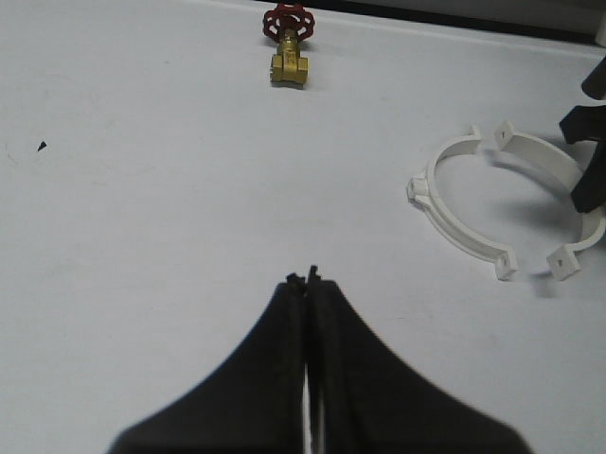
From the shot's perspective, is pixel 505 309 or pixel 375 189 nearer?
pixel 505 309

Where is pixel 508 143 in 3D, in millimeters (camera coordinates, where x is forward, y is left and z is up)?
(421, -185, 57)

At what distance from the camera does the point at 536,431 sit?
0.312 m

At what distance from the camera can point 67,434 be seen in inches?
10.51

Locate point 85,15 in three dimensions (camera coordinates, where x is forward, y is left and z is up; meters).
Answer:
(0.461, 0.215, 0.188)

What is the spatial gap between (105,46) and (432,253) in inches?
13.93

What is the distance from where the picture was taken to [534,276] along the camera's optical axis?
38.1 cm

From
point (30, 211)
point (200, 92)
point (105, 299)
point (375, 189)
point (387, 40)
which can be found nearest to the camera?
point (105, 299)

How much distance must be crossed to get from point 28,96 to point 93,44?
8.3 cm

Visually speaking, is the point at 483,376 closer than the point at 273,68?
Yes

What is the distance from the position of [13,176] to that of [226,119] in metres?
0.172

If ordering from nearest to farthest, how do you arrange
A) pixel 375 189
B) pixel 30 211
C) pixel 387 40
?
pixel 30 211, pixel 375 189, pixel 387 40

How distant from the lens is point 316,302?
109 mm

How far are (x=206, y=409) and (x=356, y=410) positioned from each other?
2.2 cm

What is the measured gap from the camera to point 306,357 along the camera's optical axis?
0.108 metres

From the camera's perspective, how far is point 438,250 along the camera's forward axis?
1.244 ft

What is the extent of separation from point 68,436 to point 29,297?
93 millimetres

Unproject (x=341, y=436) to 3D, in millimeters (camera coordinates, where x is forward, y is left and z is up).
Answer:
(69, -6, -34)

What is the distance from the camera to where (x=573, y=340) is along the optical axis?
1.164 ft

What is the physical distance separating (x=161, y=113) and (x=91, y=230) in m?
0.126

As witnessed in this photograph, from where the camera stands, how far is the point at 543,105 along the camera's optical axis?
1.661 ft

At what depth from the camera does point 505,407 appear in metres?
0.318

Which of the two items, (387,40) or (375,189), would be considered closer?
(375,189)
